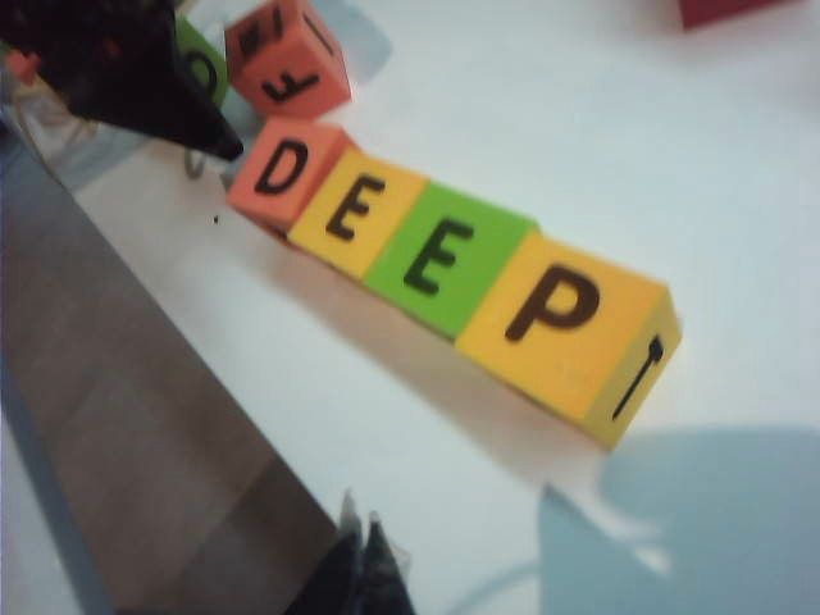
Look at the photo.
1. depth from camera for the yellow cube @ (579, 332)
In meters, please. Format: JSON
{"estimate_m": 0.179}
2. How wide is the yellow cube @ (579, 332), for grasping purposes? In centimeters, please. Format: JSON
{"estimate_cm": 6.3}
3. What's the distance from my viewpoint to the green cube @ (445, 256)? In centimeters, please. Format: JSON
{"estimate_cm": 21.3}
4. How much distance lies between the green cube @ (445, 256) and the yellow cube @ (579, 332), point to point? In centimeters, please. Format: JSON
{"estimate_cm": 5.9}
